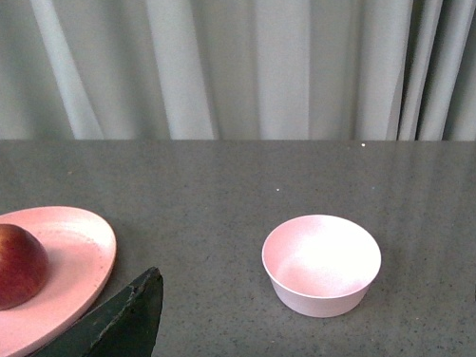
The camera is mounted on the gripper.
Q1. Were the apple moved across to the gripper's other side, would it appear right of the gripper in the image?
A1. Yes.

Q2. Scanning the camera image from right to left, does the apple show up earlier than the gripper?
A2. No.

